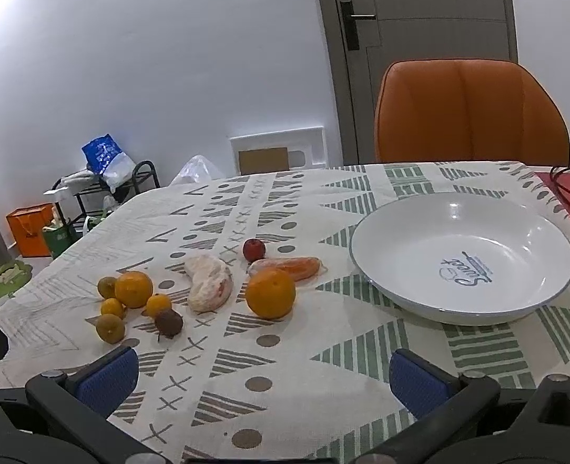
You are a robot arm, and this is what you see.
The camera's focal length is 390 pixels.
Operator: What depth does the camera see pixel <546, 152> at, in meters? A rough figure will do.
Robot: Close to 0.73 m.
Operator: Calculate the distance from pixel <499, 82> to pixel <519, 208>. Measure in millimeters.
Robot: Somewhere around 585 mm.
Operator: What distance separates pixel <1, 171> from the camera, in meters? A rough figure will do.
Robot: 2.22 m or so.
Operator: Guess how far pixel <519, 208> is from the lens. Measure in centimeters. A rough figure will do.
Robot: Roughly 35 cm.
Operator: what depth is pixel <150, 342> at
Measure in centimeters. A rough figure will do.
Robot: Roughly 32 cm.
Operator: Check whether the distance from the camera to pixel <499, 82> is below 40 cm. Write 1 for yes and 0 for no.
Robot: 0
